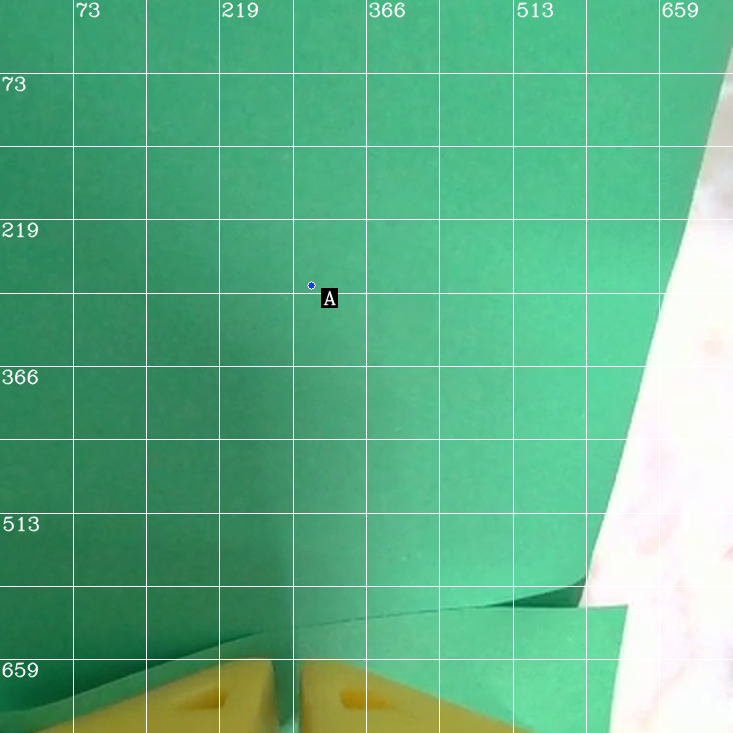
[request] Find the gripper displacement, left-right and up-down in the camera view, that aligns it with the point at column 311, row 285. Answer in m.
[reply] right 0.003, up 0.048
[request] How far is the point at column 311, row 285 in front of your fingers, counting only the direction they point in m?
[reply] 0.009
